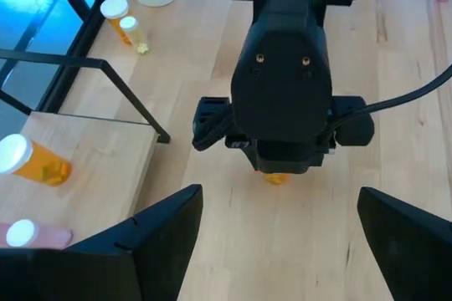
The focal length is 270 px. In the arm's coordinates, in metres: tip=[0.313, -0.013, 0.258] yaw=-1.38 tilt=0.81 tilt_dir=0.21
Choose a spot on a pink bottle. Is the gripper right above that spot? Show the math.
Pink bottle: pixel (30, 234)
Spot straight below the gripper: (269, 260)
Error right in the picture ≈ -0.241 m
Error up in the picture ≈ 0.015 m
Picture right, in the arm's axes = (cos(yaw), sin(yaw)) = (cos(-1.38), sin(-1.38)) = (0.190, -0.982)
Picture up, in the arm's axes = (-sin(yaw), cos(yaw)) = (0.982, 0.190)
Move = error right × picture right + error up × picture up = -0.241 × (0.190, -0.982) + 0.015 × (0.982, 0.190) = (-0.031, 0.240) m
Target = tip + move = (0.313, -0.013) + (-0.031, 0.240) = (0.282, 0.227) m
Distance to move = √((-0.031)² + 0.240²) = 0.242 m
Lined up (within 0.02 m)? 0.242 ≥ 0.02, so no
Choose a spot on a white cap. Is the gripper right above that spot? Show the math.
White cap: pixel (13, 149)
Spot straight below the gripper: (269, 260)
Error right in the picture ≈ -0.282 m
Error up in the picture ≈ 0.104 m
Picture right, in the arm's axes = (cos(yaw), sin(yaw)) = (cos(-1.38), sin(-1.38)) = (0.190, -0.982)
Picture up, in the arm's axes = (-sin(yaw), cos(yaw)) = (0.982, 0.190)
Move = error right × picture right + error up × picture up = -0.282 × (0.190, -0.982) + 0.104 × (0.982, 0.190) = (0.049, 0.297) m
Target = tip + move = (0.313, -0.013) + (0.049, 0.297) = (0.362, 0.284) m
Distance to move = √(0.049² + 0.297²) = 0.301 m
Lined up (within 0.02 m)? 0.301 ≥ 0.02, so no
